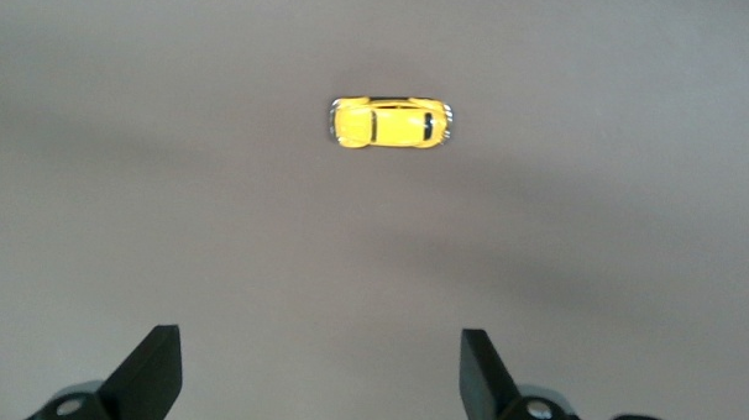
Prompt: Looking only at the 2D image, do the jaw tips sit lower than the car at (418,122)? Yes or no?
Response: Yes

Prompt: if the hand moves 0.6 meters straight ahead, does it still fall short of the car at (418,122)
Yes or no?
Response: No

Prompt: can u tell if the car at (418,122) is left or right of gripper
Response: Right

